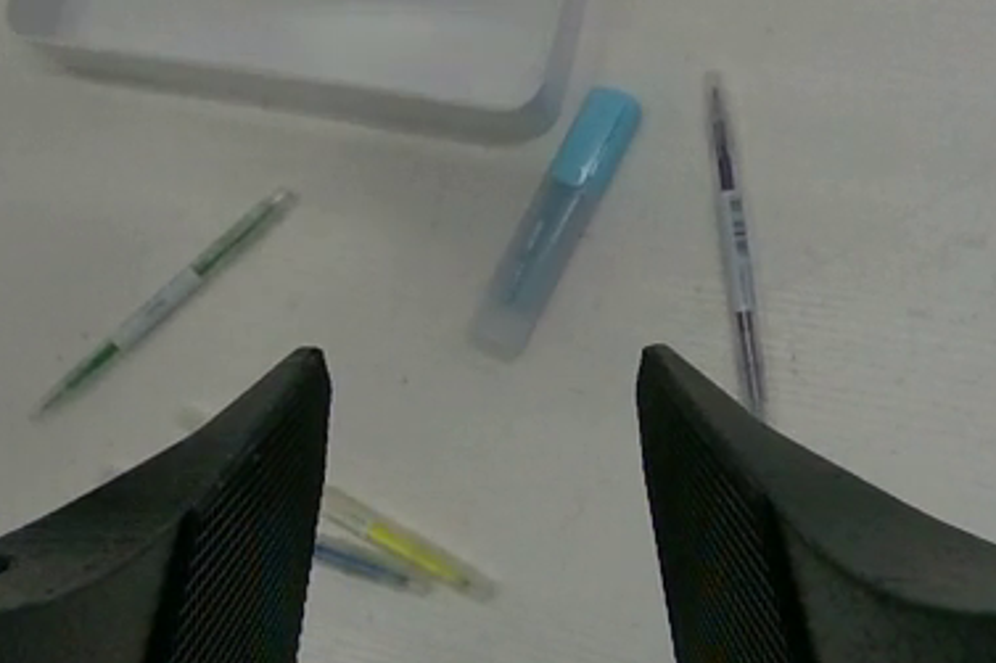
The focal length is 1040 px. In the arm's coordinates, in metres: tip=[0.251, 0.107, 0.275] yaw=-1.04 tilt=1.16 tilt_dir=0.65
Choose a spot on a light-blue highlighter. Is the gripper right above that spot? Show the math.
Light-blue highlighter: pixel (556, 215)
Spot straight below the gripper: (667, 442)
Offset right in the picture ~ -0.040 m
Offset up in the picture ~ 0.091 m
Picture right, in the arm's axes = (cos(yaw), sin(yaw)) = (cos(-1.04), sin(-1.04)) = (0.506, -0.862)
Picture up, in the arm's axes = (-sin(yaw), cos(yaw)) = (0.862, 0.506)
Move = offset right * picture right + offset up * picture up = -0.040 * (0.506, -0.862) + 0.091 * (0.862, 0.506) = (0.058, 0.081) m
Goal = tip + move = (0.251, 0.107) + (0.058, 0.081) = (0.309, 0.188) m
Distance to move = sqrt(0.058**2 + 0.081**2) = 0.100 m
Lined up (within 0.02 m)? 0.100 >= 0.02, so no
